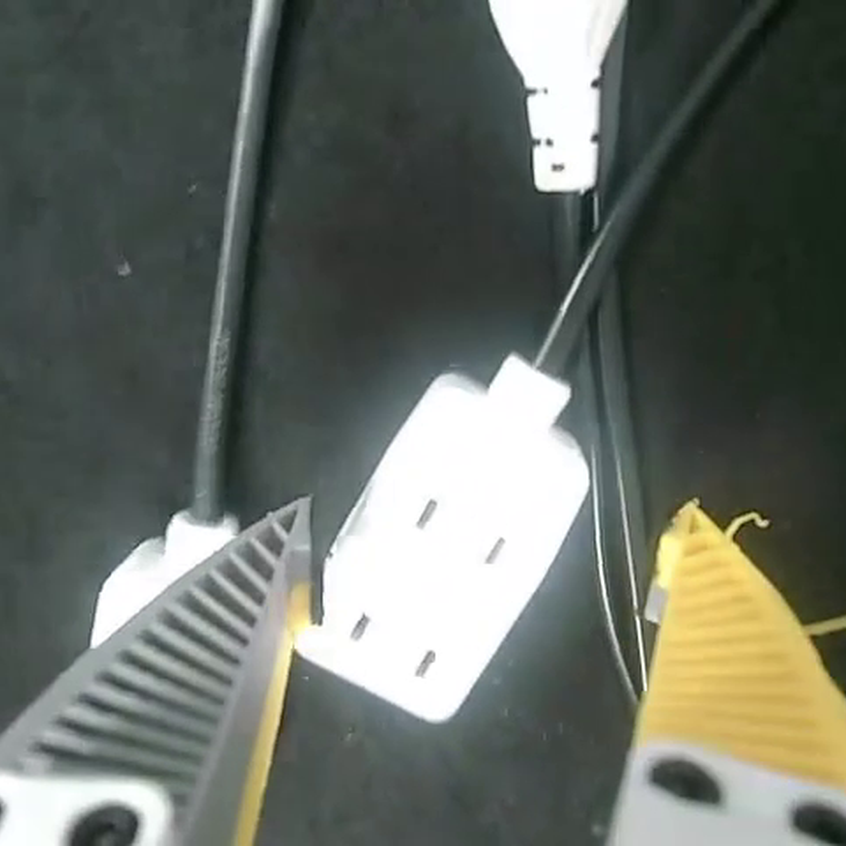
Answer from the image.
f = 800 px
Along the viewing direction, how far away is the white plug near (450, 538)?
11.5 centimeters.
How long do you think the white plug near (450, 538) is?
5.4 centimeters.
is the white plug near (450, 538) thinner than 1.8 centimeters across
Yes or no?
No.
